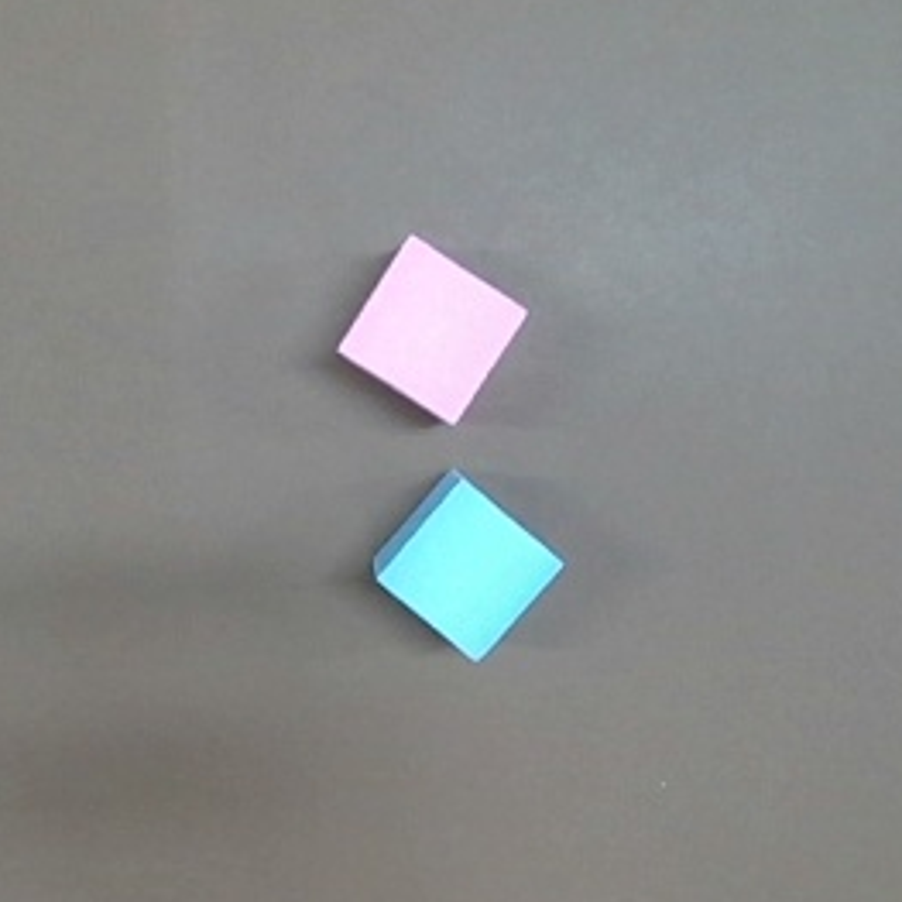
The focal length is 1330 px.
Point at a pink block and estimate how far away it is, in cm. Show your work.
Pixel: (433, 327)
Edges: (372, 291), (493, 369)
Apparent size = √((493 - 372)² + (369 - 291)²) = 144 px
Physical size ≈ 6.3 cm
Depth = focal length × physical size / apparent size = 1330 × 6.3 / 144 = 58.2 cm
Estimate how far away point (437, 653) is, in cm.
65.7
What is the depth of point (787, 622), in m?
0.649
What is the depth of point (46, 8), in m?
0.617
